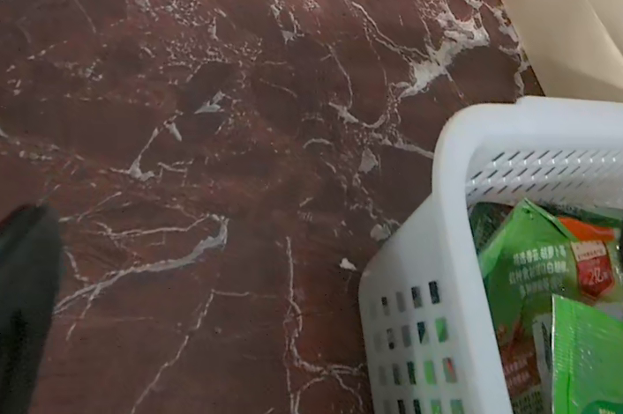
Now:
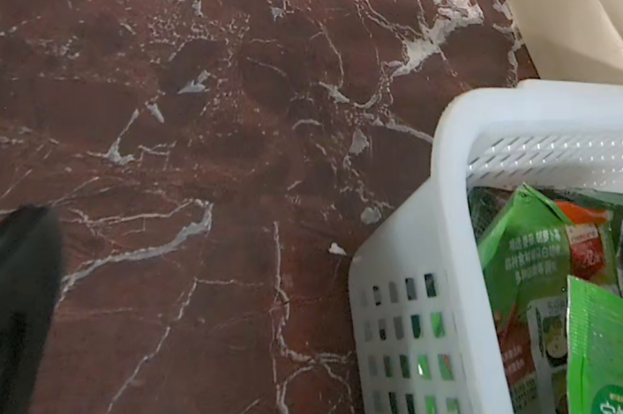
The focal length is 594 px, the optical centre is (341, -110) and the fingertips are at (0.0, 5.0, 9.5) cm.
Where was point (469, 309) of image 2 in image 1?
[470, 313]
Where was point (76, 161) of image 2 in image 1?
[100, 177]
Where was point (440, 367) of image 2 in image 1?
[444, 371]
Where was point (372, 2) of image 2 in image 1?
[380, 25]
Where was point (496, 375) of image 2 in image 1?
[496, 378]
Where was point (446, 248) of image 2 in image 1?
[448, 255]
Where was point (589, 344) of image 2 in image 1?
[576, 361]
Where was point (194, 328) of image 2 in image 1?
[212, 338]
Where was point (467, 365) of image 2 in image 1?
[468, 366]
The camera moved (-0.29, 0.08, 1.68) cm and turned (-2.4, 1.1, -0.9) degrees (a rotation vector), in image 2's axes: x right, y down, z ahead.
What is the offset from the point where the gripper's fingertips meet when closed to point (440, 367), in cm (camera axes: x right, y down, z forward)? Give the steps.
In image 1: (444, 371)
Lens distortion: small
With the camera's turn undone = (444, 371) rotated by (2.4, -1.1, 0.9) degrees = (422, 331)
Parallax in y = 331 − 367 = -36 px
Pixels from centre = 331 − (-110) = 441 px
Depth = (focal length × move down − pixels from centre × move ahead) ÷ parallax = (594 × 0.08 − 441 × 1.68) ÷ (-36) = (47.52 − 740.88) ÷ (-36) = -693.36 ÷ (-36) = 19.3 cm
Right of the camera ≈ 3.2 cm
Down from the camera ≈ 14.6 cm
From the fingertips = (right, down, depth) − fingertips = (3.2, 14.6, 19.3) − (0.0, 5.0, 9.5) = (3.2, 9.6, 9.8) cm
Between the fingers? no
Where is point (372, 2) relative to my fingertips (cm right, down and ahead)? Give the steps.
In image 1: (380, 25)
Lens distortion: small
With the camera's turn undone = (380, 25) rotated by (2.4, -1.1, 0.9) degrees = (366, -1)
Parallax in x = 366 − 372 = -6 px, too small to triangulate
Estimated depth ≈ 36.1 cm
Right of the camera ≈ 1.9 cm
Down from the camera ≈ 6.3 cm
From the fingertips = (right, down, depth) − fingertips = (1.9, 6.3, 36.1) − (0.0, 5.0, 9.5) = (1.9, 1.3, 26.6) cm
Between the fingers? no
